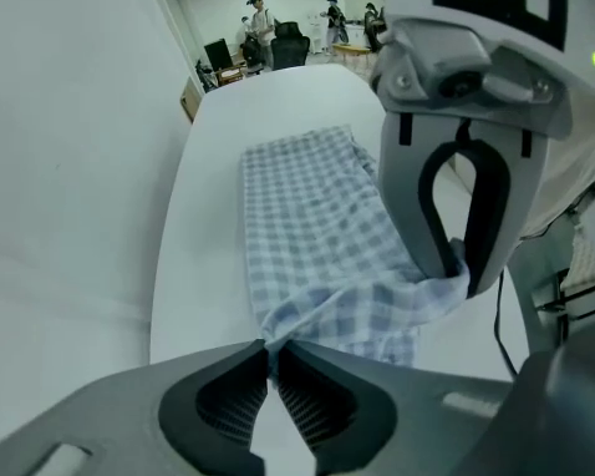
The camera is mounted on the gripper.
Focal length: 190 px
> Depth of the surface at (169, 106) from the viewer?
The surface at (169, 106) sits about 62.9 centimeters away.
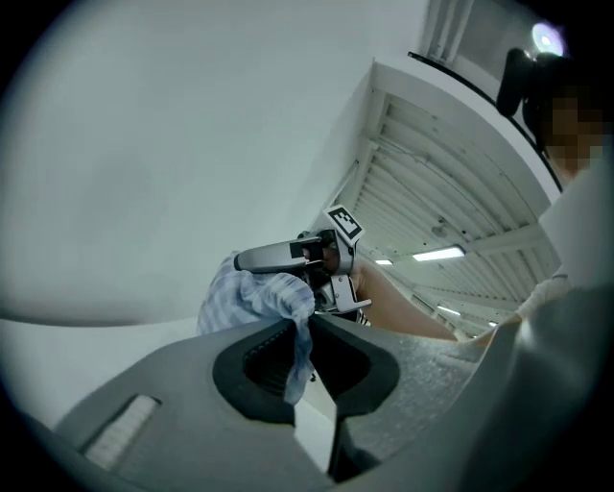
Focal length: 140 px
> Depth of the surface at (221, 260) from the viewer?
The surface at (221, 260) sits about 63.8 centimeters away.
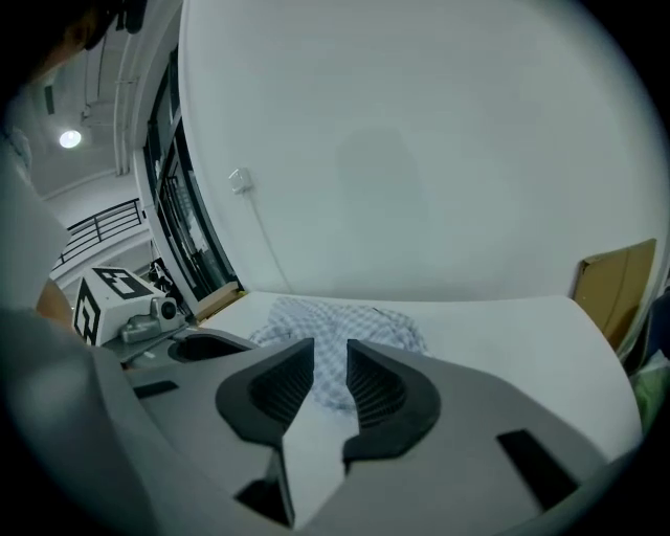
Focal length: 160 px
> Depth of the surface at (210, 261) from the viewer?
The surface at (210, 261) sits about 175.3 centimeters away.
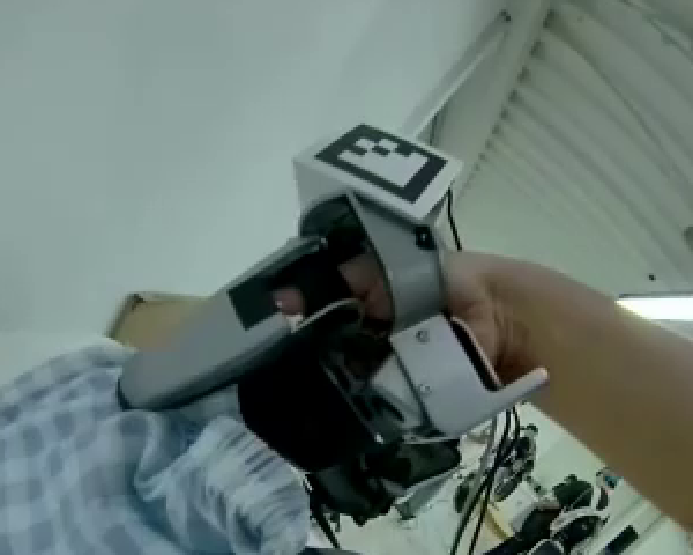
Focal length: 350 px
> Depth of the surface at (296, 100) from the viewer?
The surface at (296, 100) sits about 75.7 centimeters away.
